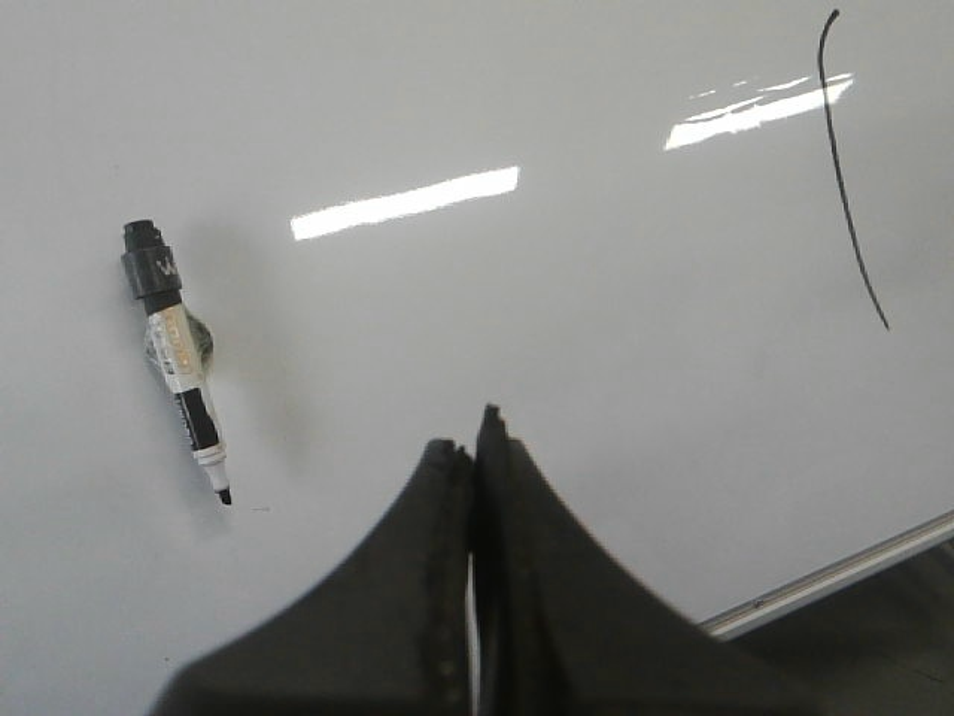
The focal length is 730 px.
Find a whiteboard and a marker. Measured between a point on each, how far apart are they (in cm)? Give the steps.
Whiteboard: at (661, 312), depth ≈ 43.5 cm
Marker: at (151, 269), depth ≈ 33.5 cm
Difference in the image plane ≈ 25.8 cm
Depth difference = 43.5 − 33.5 = 10.0 cm
Distance = √(difference in the image plane² + depth difference²) = √(25.8² + 10.0²) = 27.7 cm
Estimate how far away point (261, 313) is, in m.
0.375
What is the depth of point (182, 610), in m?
0.369
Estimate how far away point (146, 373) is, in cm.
36.1
